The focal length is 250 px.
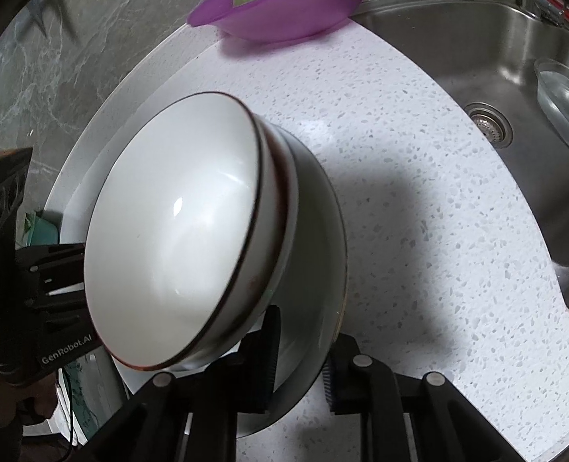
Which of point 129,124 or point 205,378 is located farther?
point 129,124

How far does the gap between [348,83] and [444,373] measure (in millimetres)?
212

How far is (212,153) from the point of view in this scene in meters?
0.11

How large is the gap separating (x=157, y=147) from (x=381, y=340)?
16.0cm

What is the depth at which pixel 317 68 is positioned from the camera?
0.18 meters

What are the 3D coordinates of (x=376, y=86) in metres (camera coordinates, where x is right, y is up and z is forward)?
(0.068, 0.114, 0.155)

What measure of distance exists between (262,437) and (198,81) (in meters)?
0.38

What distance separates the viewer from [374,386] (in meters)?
0.06

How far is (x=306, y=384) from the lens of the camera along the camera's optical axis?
0.265 ft

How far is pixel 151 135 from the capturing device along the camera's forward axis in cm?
10.9

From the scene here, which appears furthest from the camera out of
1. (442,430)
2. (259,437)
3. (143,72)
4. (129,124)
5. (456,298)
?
(129,124)

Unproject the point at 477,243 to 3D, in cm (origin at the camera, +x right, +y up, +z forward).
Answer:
(10.7, -0.5, 10.5)

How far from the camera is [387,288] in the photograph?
0.12m

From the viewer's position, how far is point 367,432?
4.5 cm

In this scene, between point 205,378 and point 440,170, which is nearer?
point 205,378

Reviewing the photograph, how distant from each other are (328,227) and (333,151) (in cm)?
8.9

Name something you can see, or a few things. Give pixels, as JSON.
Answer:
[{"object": "steel sink", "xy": [514, 71]}]

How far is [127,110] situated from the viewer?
0.33 meters
